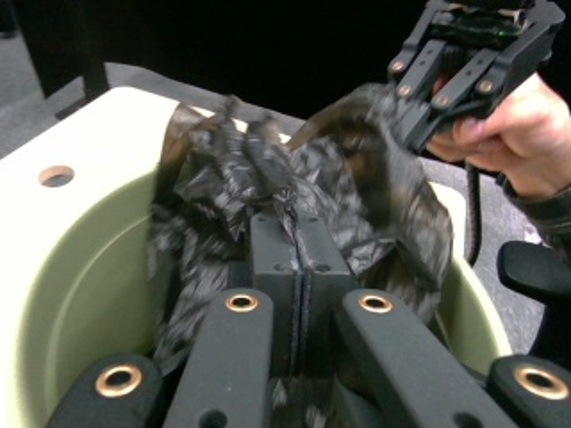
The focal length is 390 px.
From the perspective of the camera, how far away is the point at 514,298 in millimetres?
1281

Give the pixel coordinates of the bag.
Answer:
(264, 179)

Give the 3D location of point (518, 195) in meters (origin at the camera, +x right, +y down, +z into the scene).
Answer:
(0.191, -0.016, 0.338)

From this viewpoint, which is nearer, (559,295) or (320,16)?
(559,295)

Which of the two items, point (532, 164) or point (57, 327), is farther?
point (532, 164)

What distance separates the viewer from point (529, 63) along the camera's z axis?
0.22 metres

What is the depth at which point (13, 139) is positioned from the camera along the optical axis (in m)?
1.48

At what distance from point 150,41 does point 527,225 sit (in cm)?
161.0

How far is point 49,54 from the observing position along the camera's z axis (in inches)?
53.93

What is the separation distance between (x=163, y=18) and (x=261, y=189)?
4.957 ft

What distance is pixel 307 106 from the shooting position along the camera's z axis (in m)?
1.38

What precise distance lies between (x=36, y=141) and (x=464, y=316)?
57.2 cm

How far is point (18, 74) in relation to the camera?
1843 mm

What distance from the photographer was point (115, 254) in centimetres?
22.0

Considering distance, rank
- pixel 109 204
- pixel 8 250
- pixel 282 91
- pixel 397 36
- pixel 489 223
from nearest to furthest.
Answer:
pixel 109 204
pixel 8 250
pixel 397 36
pixel 282 91
pixel 489 223

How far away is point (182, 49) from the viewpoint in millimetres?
1447

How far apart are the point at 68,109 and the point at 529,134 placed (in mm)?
1875

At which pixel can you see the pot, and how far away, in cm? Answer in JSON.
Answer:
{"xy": [86, 295], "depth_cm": 20.1}

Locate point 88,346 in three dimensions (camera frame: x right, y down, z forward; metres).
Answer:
(-0.108, 0.073, 0.201)
